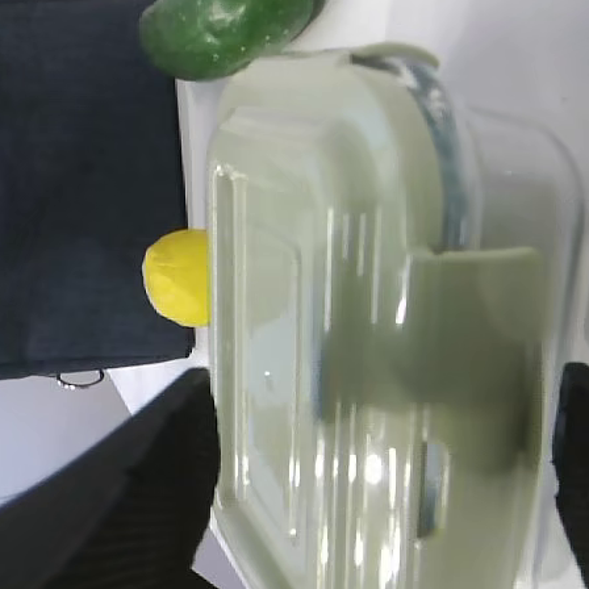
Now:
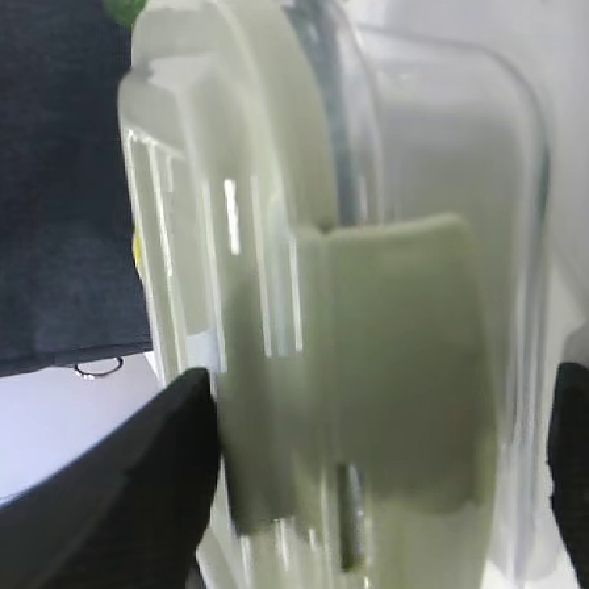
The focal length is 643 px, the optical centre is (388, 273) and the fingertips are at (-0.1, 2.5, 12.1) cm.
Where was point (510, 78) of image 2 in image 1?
[557, 150]
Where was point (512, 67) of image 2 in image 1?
[559, 143]
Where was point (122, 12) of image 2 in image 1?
[166, 56]
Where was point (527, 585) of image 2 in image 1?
[540, 587]
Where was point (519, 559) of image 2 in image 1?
[532, 564]
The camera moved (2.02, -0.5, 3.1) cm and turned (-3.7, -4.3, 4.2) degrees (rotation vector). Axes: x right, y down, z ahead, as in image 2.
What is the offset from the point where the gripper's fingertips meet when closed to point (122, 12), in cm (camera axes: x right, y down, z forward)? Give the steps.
Same point in image 1: (166, 56)
Lens distortion: small
Corrected for the turn = (166, 56) rotated by (3.7, 4.3, -4.2) degrees = (198, 30)
Parallax in x = 198 − 122 = 76 px
Pixels from centre = 198 − 388 = -190 px
Depth = (focal length × move right − pixels from centre × move ahead) / parallax = (643 × 2.02 − (-190) × 3.1) / 76 = (1298.86 − (-589)) / 76 = 1887.86 / 76 = 24.8 cm
Right of the camera = (x − centre x) × depth / focal length = (122 − 388) × 24.8 / 643 = -10.3 cm
Down from the camera = (y − centre y) × depth / focal length = (12 − 273) × 24.8 / 643 = -10.1 cm
Offset = (right, down, depth) − fingertips = (-10.3, -10.1, 24.8) − (-0.1, 2.5, 12.1) = (-10.2, -12.6, 12.7) cm
Would closing now pinch that exact spot? no
